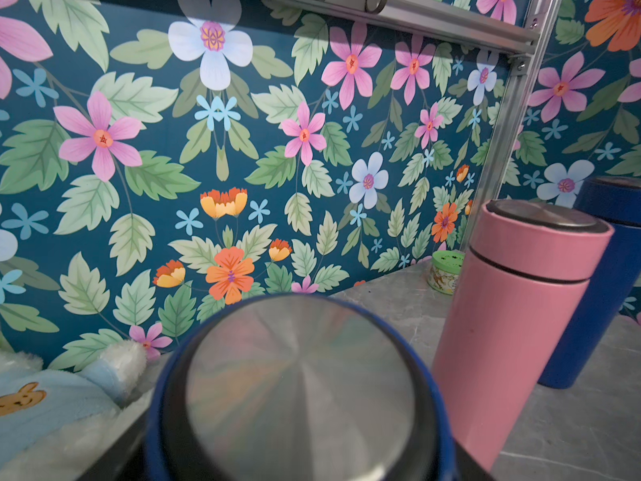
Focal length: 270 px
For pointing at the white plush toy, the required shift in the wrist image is down.
